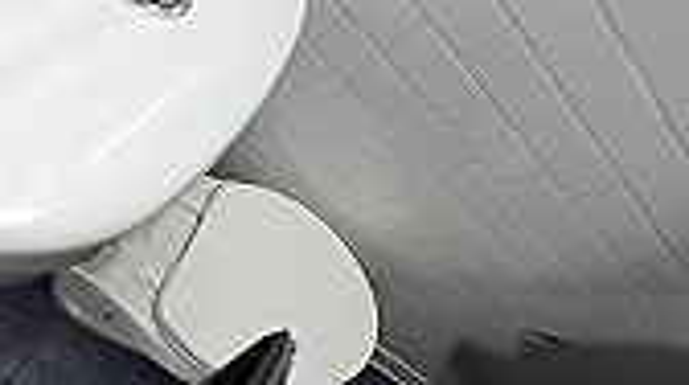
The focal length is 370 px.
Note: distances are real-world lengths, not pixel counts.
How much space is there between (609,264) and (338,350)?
532mm

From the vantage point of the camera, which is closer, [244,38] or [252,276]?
[244,38]

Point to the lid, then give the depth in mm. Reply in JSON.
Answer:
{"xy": [272, 272], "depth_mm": 678}

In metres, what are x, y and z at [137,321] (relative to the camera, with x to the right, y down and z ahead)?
(-0.302, 0.178, 0.546)

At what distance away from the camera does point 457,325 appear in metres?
1.027

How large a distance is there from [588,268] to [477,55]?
1.609 ft

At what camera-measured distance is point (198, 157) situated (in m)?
0.264

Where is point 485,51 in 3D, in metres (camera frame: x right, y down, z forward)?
(0.190, -0.197, 0.474)

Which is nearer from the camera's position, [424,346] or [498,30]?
[498,30]

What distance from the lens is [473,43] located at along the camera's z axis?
0.472 meters

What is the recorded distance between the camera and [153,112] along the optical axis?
9.58 inches

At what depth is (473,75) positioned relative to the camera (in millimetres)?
503

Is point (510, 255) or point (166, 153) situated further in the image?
point (510, 255)

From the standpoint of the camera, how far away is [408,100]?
561 mm

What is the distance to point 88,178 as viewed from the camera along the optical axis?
0.218m

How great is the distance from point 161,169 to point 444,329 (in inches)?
39.79

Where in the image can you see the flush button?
[166,2]

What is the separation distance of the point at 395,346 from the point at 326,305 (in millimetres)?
657

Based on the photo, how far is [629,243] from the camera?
625 mm
